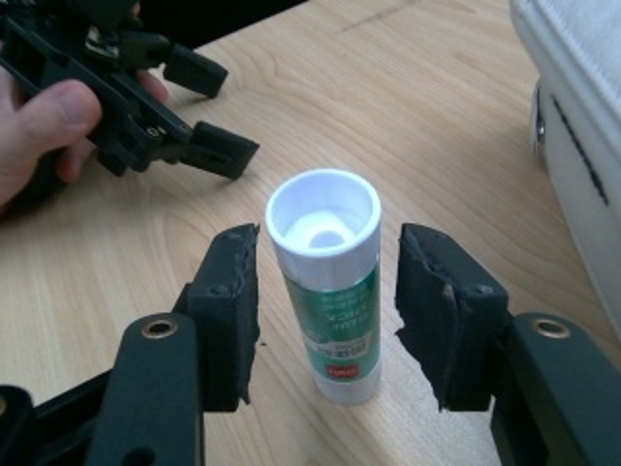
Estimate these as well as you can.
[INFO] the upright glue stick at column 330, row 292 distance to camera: 9.6 centimeters.
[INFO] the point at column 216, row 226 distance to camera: 22.5 centimeters.
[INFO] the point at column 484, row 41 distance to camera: 30.3 centimeters.
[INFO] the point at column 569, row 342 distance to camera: 6.7 centimeters.
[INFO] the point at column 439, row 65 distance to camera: 29.1 centimeters.
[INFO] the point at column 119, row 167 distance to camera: 22.4 centimeters.
